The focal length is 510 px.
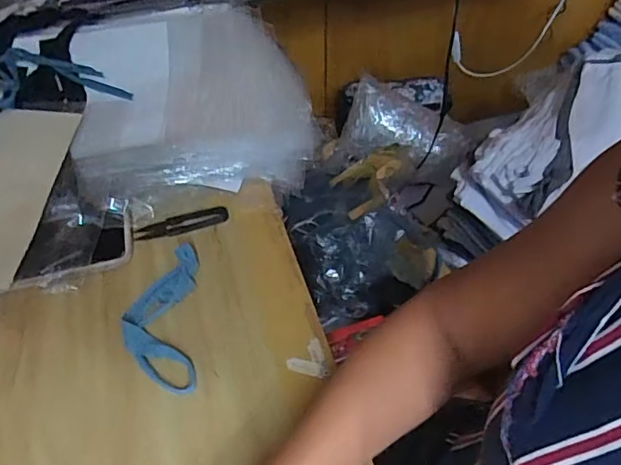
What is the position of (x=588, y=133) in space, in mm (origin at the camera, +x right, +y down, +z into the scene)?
(443, -157, 815)

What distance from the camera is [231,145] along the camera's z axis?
1.825ft

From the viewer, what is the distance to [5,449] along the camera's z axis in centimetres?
41.3

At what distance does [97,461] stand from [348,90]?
2.957 ft

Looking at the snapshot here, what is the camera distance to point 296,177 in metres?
0.597

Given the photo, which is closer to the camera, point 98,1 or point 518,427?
point 518,427

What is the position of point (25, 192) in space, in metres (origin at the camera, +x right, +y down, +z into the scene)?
(-0.291, -0.041, 0.523)

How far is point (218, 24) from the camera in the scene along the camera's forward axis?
0.630 meters

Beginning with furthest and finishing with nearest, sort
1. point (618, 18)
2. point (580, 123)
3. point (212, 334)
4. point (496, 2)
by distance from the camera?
point (618, 18) > point (496, 2) > point (580, 123) > point (212, 334)

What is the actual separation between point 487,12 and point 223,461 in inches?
39.68

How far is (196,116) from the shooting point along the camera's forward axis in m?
0.561

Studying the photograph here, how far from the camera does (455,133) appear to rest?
3.441ft

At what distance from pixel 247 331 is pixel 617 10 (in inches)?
46.23

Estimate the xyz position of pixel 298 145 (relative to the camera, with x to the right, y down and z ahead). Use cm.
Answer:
(-1.4, -10.1, 59.5)

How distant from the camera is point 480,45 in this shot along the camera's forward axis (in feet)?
3.781

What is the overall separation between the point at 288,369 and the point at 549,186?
1.705ft

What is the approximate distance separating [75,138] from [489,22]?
2.951 ft

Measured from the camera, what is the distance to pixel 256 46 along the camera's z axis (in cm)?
63.0

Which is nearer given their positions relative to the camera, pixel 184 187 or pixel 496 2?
pixel 184 187

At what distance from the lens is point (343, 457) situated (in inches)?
13.23

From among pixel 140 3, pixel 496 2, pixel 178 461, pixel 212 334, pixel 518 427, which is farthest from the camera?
pixel 496 2

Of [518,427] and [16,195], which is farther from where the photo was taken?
[16,195]

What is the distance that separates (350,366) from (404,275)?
0.479 metres
